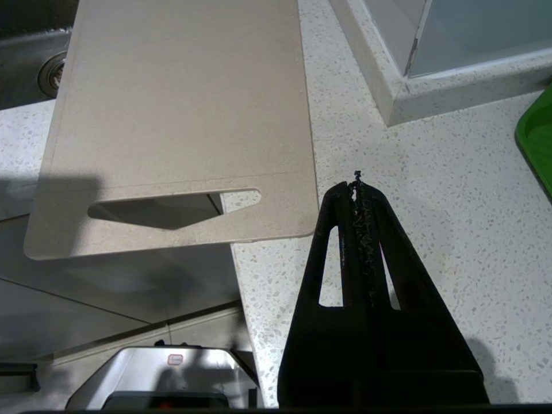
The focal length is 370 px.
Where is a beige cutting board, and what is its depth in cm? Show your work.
Pixel: (180, 121)
Edge pixels: (50, 130), (307, 107)
Size in the image = sqrt((307 - 50)**2 + (130 - 107)**2) = 258 px
True size ~ 24.0 cm
Distance from the camera = focal length * true size / size in the image = 370 * 24.0 / 258 = 34.4 cm
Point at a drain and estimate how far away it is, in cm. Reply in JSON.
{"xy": [52, 69], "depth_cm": 64.3}
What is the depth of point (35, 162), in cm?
33.2
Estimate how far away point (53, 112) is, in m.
0.351
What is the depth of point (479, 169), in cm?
34.6
